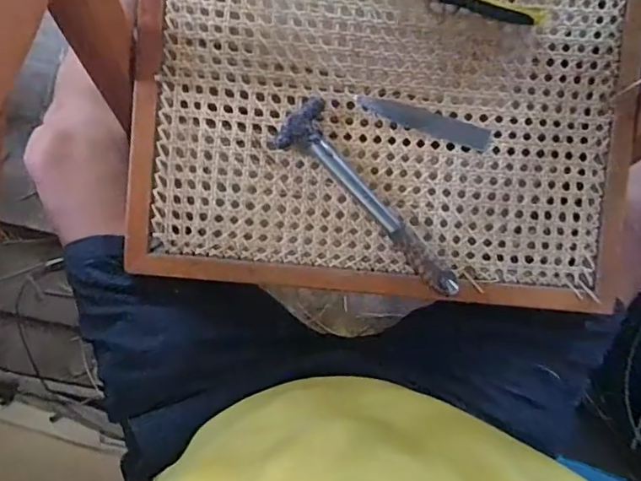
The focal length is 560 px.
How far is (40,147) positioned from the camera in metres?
0.58

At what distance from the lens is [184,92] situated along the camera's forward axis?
544mm

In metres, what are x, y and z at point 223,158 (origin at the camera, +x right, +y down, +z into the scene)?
(-0.096, -0.082, 0.552)

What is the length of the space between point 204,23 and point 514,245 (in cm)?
37.9

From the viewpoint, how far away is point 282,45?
54.5 centimetres

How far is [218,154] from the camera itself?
0.55 metres

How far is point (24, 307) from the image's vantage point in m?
1.01

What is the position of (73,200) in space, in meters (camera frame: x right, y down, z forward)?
(-0.260, -0.042, 0.586)

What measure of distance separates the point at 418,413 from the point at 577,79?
1.203ft

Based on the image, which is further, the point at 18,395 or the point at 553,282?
the point at 18,395

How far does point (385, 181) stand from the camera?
1.833 feet

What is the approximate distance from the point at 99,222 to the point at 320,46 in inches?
11.58

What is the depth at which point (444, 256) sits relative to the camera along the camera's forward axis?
1.844ft

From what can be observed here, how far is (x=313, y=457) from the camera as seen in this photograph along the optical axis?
35.2 cm

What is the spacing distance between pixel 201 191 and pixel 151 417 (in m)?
0.24

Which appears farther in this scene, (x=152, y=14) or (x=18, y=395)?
(x=18, y=395)

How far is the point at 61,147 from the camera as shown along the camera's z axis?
23.36 inches

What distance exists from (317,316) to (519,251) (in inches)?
21.16

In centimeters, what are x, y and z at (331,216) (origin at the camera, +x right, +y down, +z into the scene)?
(1.1, -2.4, 56.0)

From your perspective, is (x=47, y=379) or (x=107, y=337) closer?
(x=107, y=337)

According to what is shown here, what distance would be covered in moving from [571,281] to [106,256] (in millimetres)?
481
